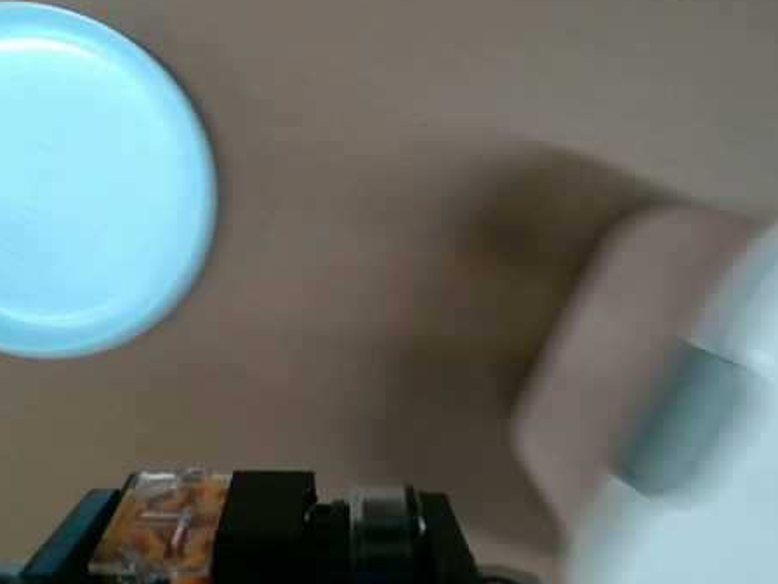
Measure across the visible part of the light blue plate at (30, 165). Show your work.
Real size ≈ 18.8 cm
Edge pixels: (29, 4), (29, 355)
Apparent size = 355 - 4 = 351 px
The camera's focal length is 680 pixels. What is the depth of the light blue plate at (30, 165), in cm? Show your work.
Depth = focal length × real size / apparent size = 680 × 18.8 / 351 = 36.4 cm
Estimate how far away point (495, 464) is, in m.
0.455
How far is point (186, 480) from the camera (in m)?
0.157
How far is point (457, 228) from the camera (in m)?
0.406
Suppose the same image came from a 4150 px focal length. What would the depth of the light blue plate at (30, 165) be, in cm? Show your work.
Depth = focal length × real size / apparent size = 4150 × 18.8 / 351 = 222.3 cm
